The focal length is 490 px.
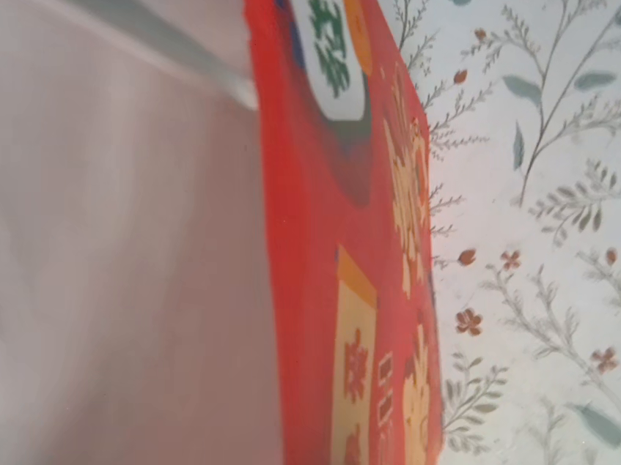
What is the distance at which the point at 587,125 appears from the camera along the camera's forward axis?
29.9 centimetres

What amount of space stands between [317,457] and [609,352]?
280mm

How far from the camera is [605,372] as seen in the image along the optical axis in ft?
0.945

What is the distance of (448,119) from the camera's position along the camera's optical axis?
0.327m

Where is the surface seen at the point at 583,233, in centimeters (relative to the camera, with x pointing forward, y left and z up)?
(29.6, -16.7, -0.1)

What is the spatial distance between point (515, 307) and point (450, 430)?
0.283 feet

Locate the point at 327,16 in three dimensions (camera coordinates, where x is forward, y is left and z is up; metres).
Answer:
(0.099, -0.003, 0.040)

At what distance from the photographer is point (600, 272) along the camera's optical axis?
292 millimetres

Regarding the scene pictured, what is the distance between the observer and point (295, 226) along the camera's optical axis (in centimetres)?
7.5

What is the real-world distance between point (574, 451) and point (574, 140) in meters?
0.177

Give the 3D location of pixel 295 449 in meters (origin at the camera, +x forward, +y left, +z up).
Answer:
(0.068, 0.002, -0.028)

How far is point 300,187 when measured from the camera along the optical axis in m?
0.078

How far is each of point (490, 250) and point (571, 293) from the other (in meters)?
0.053

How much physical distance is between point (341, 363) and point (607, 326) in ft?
0.879

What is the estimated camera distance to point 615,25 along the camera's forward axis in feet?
0.973

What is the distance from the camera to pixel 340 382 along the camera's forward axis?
0.279 feet

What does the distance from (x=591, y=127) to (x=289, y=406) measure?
0.301 meters

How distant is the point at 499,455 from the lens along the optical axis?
1.004ft
